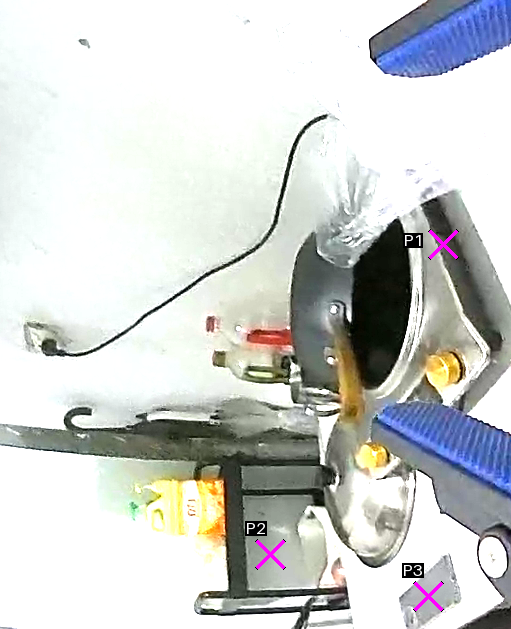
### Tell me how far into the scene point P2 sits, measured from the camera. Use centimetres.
Around 146.1 centimeters.

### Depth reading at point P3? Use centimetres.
Looks like 72.1 centimeters.

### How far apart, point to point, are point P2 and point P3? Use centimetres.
Approximately 80.5 centimeters.

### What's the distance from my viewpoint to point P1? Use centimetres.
Depth: 69.9 centimeters.

